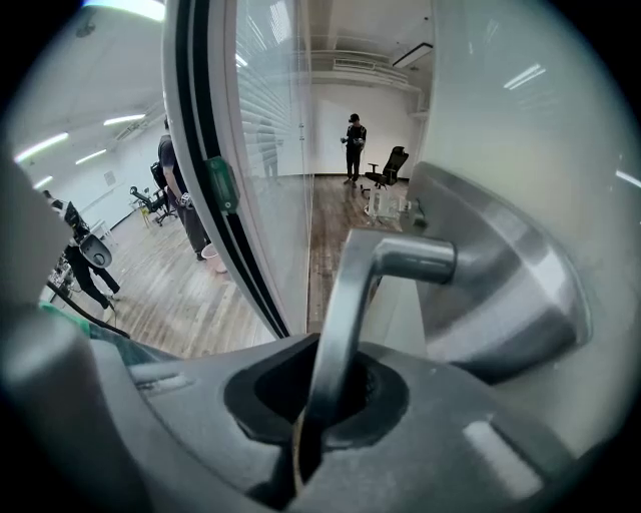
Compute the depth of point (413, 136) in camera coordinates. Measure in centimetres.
341.3 centimetres.
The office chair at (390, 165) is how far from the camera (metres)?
It's about 2.746 metres away.
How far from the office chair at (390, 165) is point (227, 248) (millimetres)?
It comes to 3510 millimetres.
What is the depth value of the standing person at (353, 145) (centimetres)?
Roughly 295.8 centimetres from the viewpoint.
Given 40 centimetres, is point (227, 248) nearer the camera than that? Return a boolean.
True
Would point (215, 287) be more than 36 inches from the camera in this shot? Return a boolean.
True
